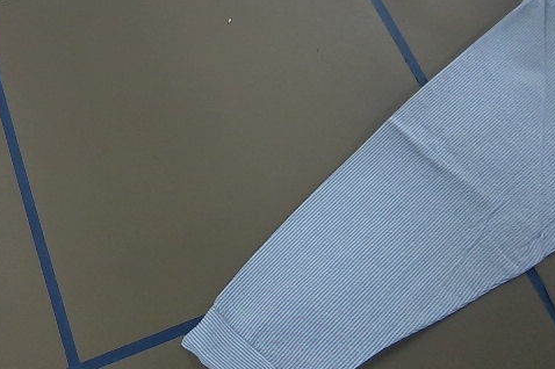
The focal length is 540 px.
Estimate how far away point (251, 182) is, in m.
0.512
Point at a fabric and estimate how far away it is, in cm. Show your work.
Location: (456, 197)
Opposite edges: (369, 140), (499, 284)
Span in the image = √((499 − 369)² + (284 − 140)²) = 194 px
Real span ≈ 17.0 cm
Distance from the camera = focal length × real span / span in the image = 540 × 17.0 / 194 = 47.3 cm
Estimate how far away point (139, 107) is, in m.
0.543
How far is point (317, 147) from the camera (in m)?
0.519
